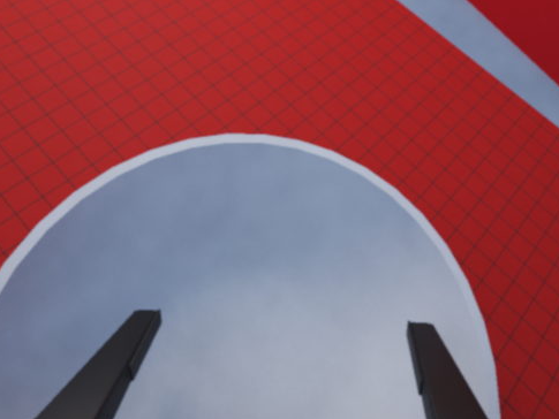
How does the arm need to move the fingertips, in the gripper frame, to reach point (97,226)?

2.2 in to the left, 0.8 in up and 0.5 in forward

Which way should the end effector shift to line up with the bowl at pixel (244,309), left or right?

Left

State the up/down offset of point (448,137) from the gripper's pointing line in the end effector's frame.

0.8 in up

